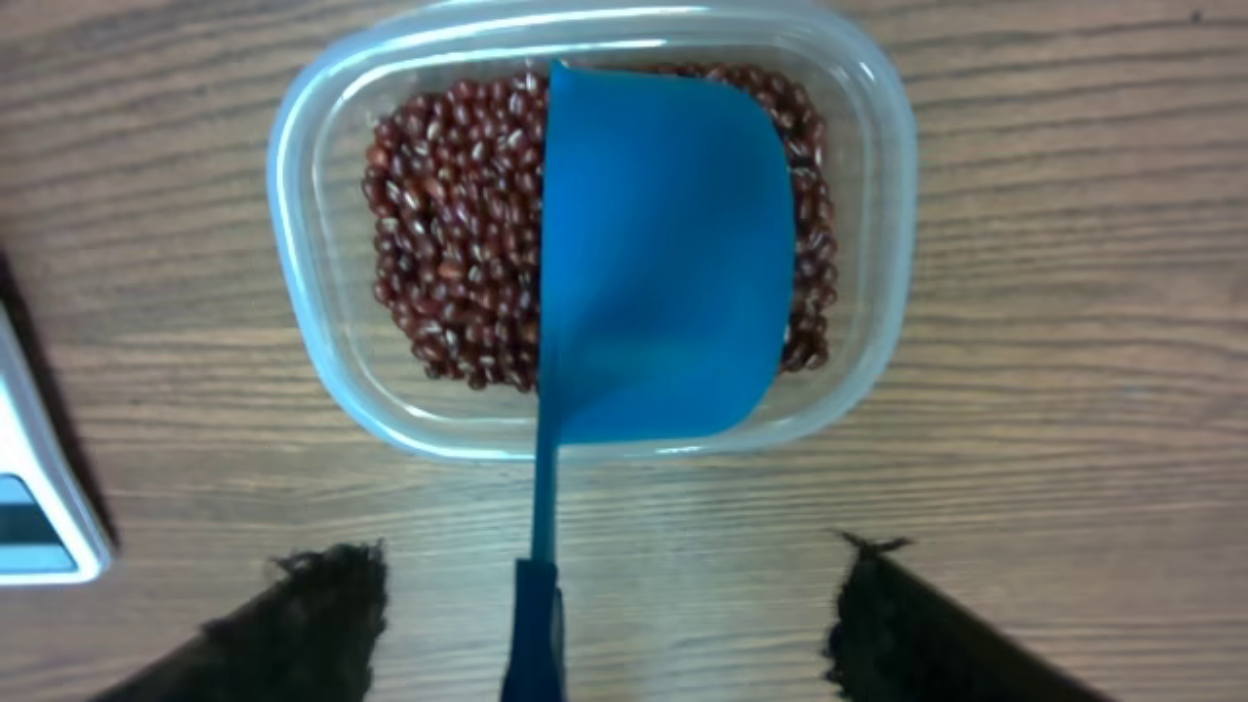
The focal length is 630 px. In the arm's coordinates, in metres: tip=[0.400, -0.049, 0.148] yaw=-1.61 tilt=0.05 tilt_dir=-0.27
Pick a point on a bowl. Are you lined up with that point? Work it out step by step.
Bowl: pixel (457, 39)
Where the gripper would land: (617, 446)
Gap right in the picture ≈ -0.036 m
Gap up in the picture ≈ 0.080 m
Picture right, in the arm's axes = (cos(yaw), sin(yaw)) = (cos(-1.61), sin(-1.61)) = (-0.039, -0.999)
Picture up, in the arm's axes = (-sin(yaw), cos(yaw)) = (0.999, -0.039)
Move = gap right × picture right + gap up × picture up = -0.036 × (-0.039, -0.999) + 0.080 × (0.999, -0.039) = (0.081, 0.033) m
Target = tip + move = (0.400, -0.049) + (0.081, 0.033) = (0.481, -0.016) m
Length of the move = √(0.081² + 0.033²) = 0.087 m
Lined up (within 0.02 m)? 0.087 ≥ 0.02, so no
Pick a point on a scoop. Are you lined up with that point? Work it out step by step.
Scoop: pixel (669, 231)
Where the gripper would land: (617, 446)
Gap right in the picture ≈ 0.009 m
Gap up in the picture ≈ 0.044 m
Picture right, in the arm's axes = (cos(yaw), sin(yaw)) = (cos(-1.61), sin(-1.61)) = (-0.039, -0.999)
Picture up, in the arm's axes = (-sin(yaw), cos(yaw)) = (0.999, -0.039)
Move = gap right × picture right + gap up × picture up = 0.009 × (-0.039, -0.999) + 0.044 × (0.999, -0.039) = (0.044, -0.011) m
Target = tip + move = (0.400, -0.049) + (0.044, -0.011) = (0.444, -0.060) m
Length of the move = √(0.044² + (-0.011)²) = 0.045 m
Lined up (within 0.02 m)? 0.045 ≥ 0.02, so no
